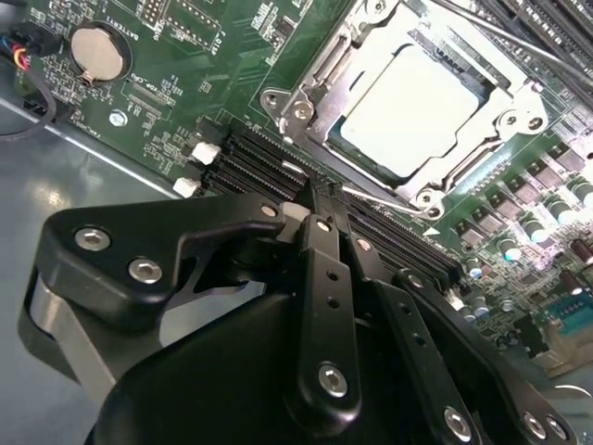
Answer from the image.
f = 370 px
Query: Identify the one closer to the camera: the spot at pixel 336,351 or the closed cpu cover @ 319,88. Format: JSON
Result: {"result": "spot at pixel 336,351"}
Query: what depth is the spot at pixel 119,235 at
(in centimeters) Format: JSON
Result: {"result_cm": 7.5}
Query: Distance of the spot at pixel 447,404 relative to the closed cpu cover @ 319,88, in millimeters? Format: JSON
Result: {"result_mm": 116}
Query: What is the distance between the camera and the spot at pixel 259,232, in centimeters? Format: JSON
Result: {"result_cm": 10.5}
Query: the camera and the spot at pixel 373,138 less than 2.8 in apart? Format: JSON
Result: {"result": false}
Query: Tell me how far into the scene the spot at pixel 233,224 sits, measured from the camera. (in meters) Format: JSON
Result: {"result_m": 0.098}
